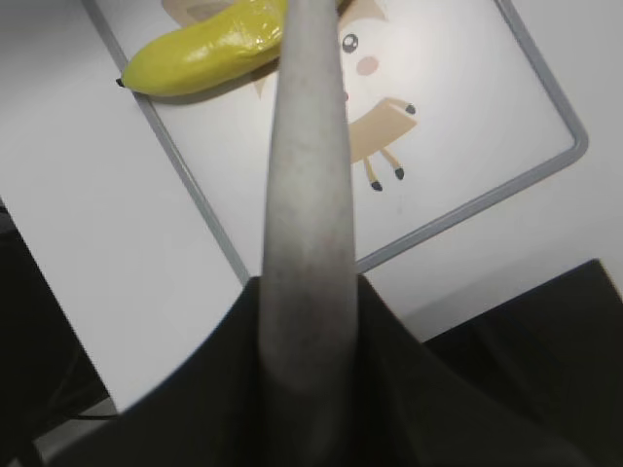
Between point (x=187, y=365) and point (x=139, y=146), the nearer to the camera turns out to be point (x=187, y=365).
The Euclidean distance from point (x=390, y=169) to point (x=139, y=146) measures 6.3 in.
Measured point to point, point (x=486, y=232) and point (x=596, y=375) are 4.0 in apart.
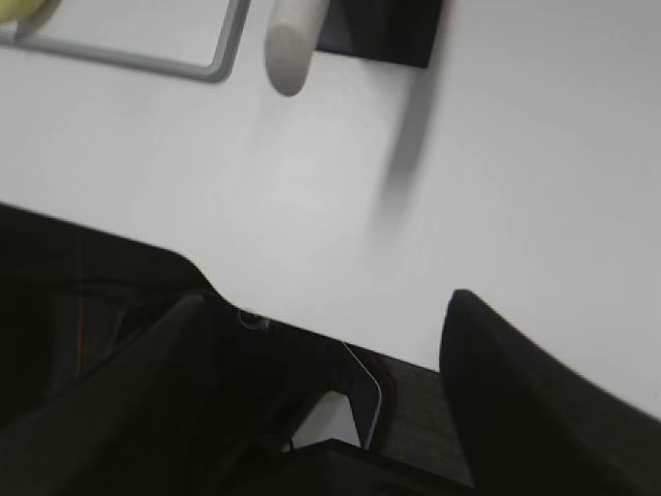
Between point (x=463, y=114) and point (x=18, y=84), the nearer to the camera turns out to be point (x=463, y=114).
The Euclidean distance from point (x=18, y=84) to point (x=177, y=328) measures 14.3 in.
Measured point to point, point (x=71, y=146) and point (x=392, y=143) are 8.9 in apart.
